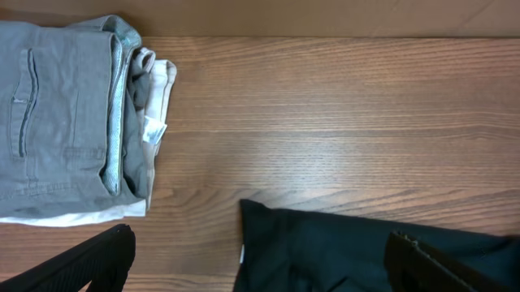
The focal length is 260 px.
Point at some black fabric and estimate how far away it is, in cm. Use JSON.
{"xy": [314, 251], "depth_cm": 38.4}
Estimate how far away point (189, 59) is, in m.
0.435
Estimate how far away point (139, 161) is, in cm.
33.4
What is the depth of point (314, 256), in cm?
38.3
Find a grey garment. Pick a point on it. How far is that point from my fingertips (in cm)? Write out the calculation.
Where the fingertips would meet: pixel (258, 239), depth ≈ 9.5 cm
Grey garment: pixel (54, 59), depth ≈ 29.2 cm
Forward = object depth − fingertip depth = 29.2 − 9.5 = 19.7 cm
Right of the fingertips ≈ -22.9 cm
Down from the fingertips ≈ -13.1 cm
Total distance = √(forward² + right² + down²) = √(19.7² + (-22.9)² + (-13.1)²) = 32.9 cm
